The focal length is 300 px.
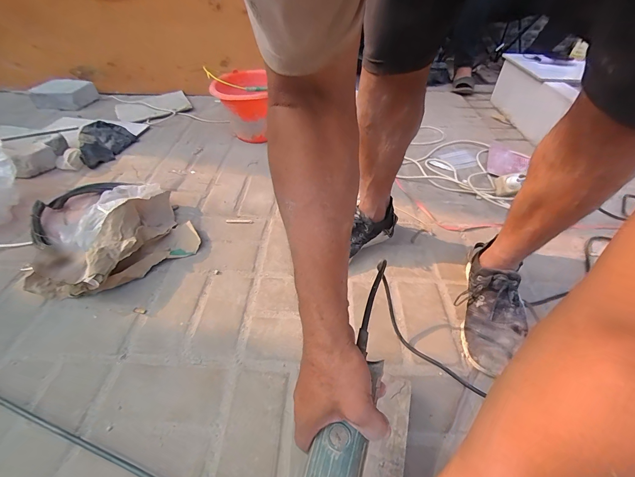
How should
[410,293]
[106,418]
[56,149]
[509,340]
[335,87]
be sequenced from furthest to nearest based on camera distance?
[56,149] → [410,293] → [509,340] → [106,418] → [335,87]

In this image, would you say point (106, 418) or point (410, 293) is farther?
point (410, 293)

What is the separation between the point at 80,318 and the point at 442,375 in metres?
0.71

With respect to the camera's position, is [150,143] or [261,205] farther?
[150,143]

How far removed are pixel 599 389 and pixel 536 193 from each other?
15.20 inches

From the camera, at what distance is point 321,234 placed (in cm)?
29.5

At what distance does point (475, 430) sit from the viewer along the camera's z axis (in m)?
0.26

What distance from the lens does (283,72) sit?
0.26m

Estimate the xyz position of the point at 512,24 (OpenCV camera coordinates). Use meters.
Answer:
(1.216, -1.329, 1.884)

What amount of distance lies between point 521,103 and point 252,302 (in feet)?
4.63

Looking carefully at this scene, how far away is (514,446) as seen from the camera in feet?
0.72

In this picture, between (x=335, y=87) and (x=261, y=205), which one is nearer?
(x=335, y=87)

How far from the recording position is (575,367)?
197mm

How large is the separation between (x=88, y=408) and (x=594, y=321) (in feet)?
2.19

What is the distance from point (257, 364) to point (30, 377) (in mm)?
392

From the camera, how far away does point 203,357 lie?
0.56 m

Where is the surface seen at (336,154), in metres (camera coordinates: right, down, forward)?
(0.019, -0.084, 0.303)

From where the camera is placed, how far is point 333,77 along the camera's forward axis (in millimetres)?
282

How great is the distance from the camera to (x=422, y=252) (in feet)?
2.52

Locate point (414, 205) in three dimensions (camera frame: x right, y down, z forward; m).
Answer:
(0.296, -0.099, 0.920)

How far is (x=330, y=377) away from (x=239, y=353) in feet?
1.14

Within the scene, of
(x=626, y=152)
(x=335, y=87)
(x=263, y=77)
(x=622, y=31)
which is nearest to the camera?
(x=335, y=87)

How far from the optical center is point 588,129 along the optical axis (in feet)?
1.32
